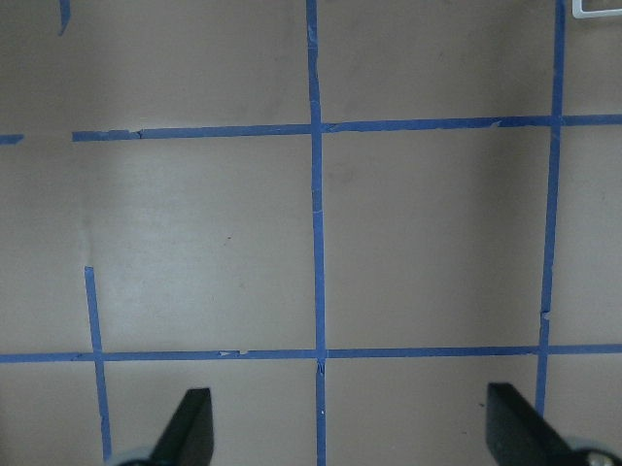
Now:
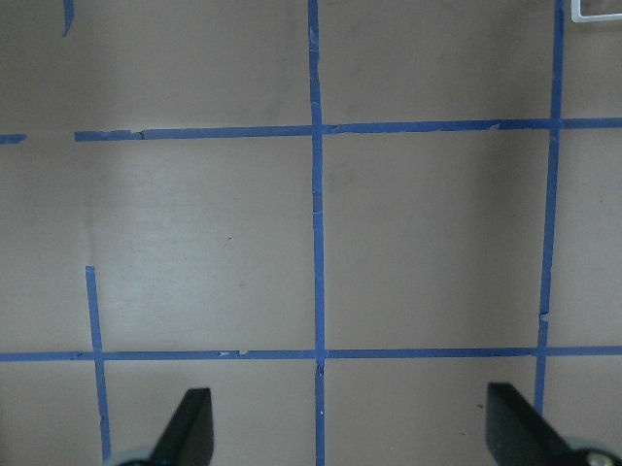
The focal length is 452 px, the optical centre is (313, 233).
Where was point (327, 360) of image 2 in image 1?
[327, 360]
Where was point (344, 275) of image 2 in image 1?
[344, 274]
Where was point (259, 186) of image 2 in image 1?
[259, 186]
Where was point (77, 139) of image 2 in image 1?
[74, 139]
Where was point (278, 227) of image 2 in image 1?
[277, 227]
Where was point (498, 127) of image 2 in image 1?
[498, 125]
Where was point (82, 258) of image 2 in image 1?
[81, 259]
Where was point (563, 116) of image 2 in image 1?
[564, 114]
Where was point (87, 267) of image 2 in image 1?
[86, 268]
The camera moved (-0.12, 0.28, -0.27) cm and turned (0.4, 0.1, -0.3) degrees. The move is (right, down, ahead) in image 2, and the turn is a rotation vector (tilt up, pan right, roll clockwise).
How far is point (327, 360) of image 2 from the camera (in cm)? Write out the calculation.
In image 1: (327, 360)
Lens distortion: small
Corrected for the turn = (327, 360) rotated by (-0.4, -0.1, 0.3) degrees = (326, 363)
Shift in y = 363 − 360 = 3 px, too small to triangulate
Depth by eye ≈ 49.6 cm
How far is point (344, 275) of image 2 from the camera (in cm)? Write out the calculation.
In image 1: (344, 274)
Lens distortion: small
Corrected for the turn = (344, 274) rotated by (-0.4, -0.1, 0.3) degrees = (343, 277)
Shift in y = 277 − 275 = 2 px, too small to triangulate
Depth by eye ≈ 48.1 cm
